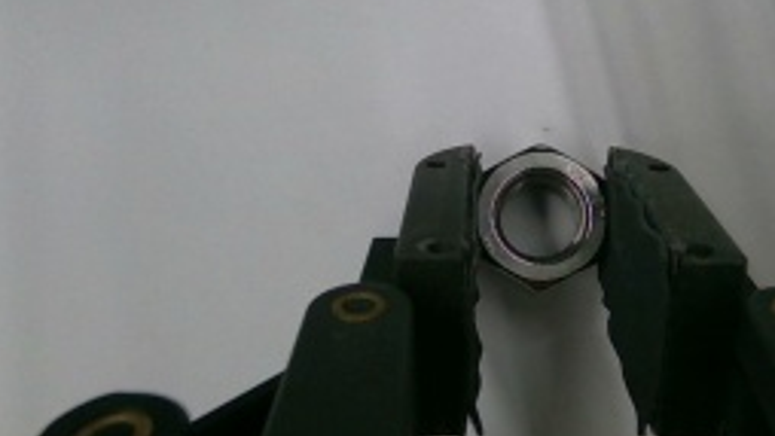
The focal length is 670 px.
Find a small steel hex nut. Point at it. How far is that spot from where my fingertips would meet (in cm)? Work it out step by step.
Where the fingertips would meet: pixel (527, 191), depth ≈ 11.2 cm
Small steel hex nut: pixel (541, 172), depth ≈ 9.5 cm
Ahead = object depth - fingertip depth = 9.5 - 11.2 = -1.7 cm
Right of the fingertips ≈ 0.1 cm
Down from the fingertips ≈ -0.4 cm
Distance = √(ahead² + right² + down²) = √((-1.7)² + 0.1² + (-0.4)²) = 1.7 cm
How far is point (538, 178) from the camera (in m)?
0.097
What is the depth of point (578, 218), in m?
0.093
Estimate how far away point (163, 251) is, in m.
0.122
